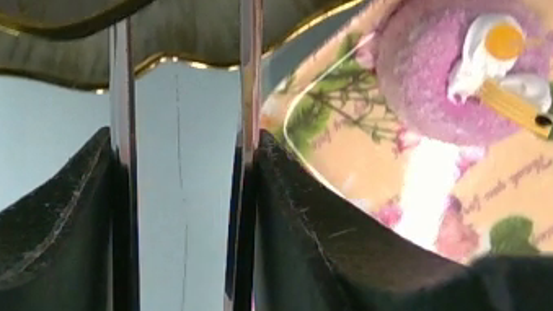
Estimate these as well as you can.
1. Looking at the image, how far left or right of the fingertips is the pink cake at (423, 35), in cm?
7.4 centimetres to the right
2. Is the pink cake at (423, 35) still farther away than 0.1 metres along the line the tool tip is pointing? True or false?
False
